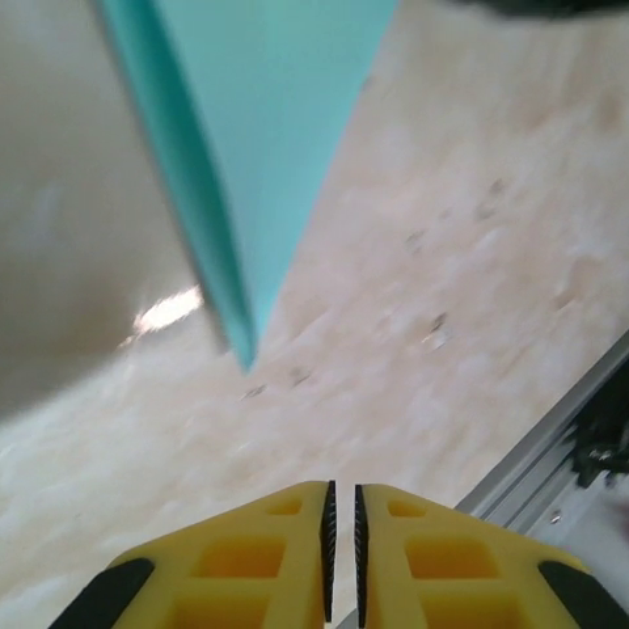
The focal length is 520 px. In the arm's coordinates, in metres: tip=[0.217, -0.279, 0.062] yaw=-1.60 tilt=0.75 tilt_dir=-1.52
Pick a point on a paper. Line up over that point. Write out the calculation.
Paper: pixel (258, 131)
Going straight down, the gripper lands at: (203, 393)
Gap right in the image ≈ 0.020 m
Gap up in the image ≈ 0.062 m
Image right, in the arm's axes = (cos(yaw), sin(yaw)) = (cos(-1.60), sin(-1.60)) = (-0.029, -1.000)
Image up, in the arm's axes = (-sin(yaw), cos(yaw)) = (1.000, -0.029)
Move = gap right × image right + gap up × image up = 0.020 × (-0.029, -1.000) + 0.062 × (1.000, -0.029) = (0.061, -0.022) m
New position = tip + move = (0.217, -0.279) + (0.061, -0.022) = (0.278, -0.301) m
Length of the move = √(0.061² + (-0.022)²) = 0.065 m
Already lined up (within 0.02 m)? 0.065 ≥ 0.02, so no
